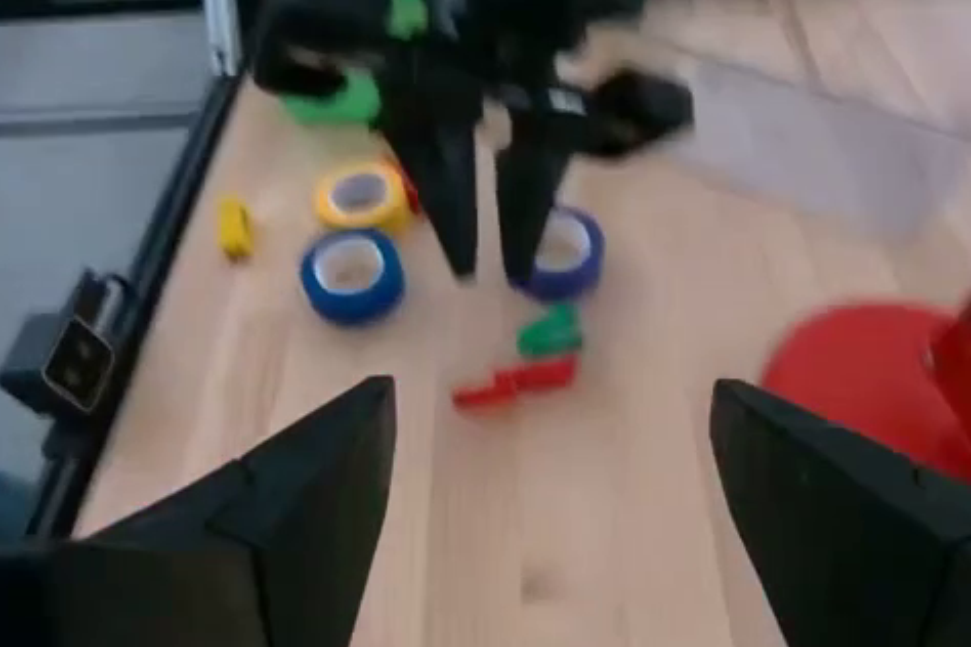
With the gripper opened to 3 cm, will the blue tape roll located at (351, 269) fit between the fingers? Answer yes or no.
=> no
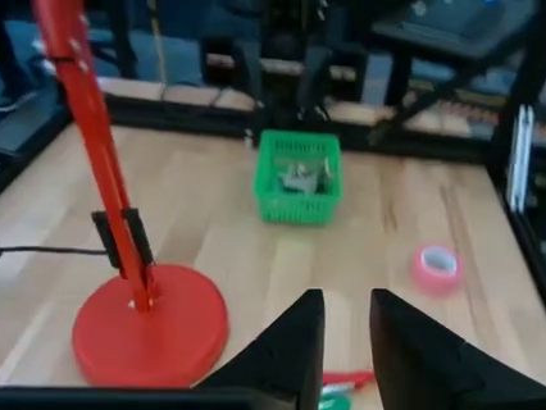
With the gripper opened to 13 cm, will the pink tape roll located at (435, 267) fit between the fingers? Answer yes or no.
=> yes
